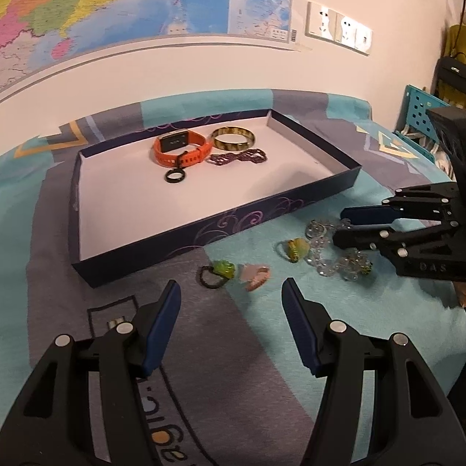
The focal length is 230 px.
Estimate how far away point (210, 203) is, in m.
0.21
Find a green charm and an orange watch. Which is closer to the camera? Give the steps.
Green charm: pixel (223, 268), depth ≈ 15.6 cm
Orange watch: pixel (182, 138), depth ≈ 27.2 cm
Comparison: 15.6 < 27.2
Closer: green charm
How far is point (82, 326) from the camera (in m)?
0.12
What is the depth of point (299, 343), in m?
0.08
